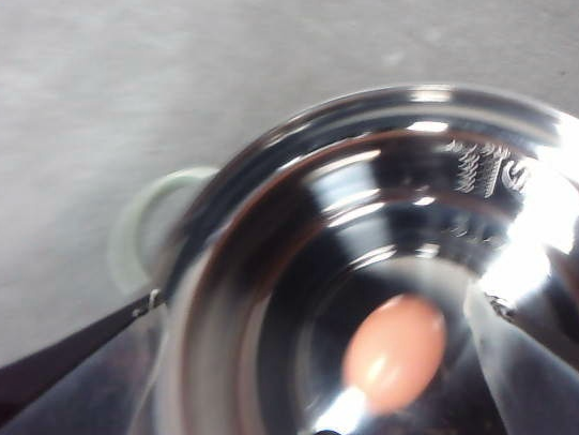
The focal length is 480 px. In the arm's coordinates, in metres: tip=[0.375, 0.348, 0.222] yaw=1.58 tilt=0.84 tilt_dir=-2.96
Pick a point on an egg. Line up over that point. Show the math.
Egg: at (395, 349)
Spot straight below the gripper: (361, 365)
Error right in the picture ≈ 0.016 m
Error up in the picture ≈ 0.007 m
Picture right, in the arm's axes = (cos(yaw), sin(yaw)) = (cos(1.58), sin(1.58)) = (-0.009, 1.000)
Picture up, in the arm's axes = (-sin(yaw), cos(yaw)) = (-1.000, -0.009)
Move = error right × picture right + error up × picture up = 0.016 × (-0.009, 1.000) + 0.007 × (-1.000, -0.009) = (-0.007, 0.016) m
Goal = tip + move = (0.375, 0.348) + (-0.007, 0.016) = (0.368, 0.364) m
Distance to move = √((-0.007)² + 0.016²) = 0.017 m
Already lined up (within 0.02 m)? 0.017 < 0.02, so yes
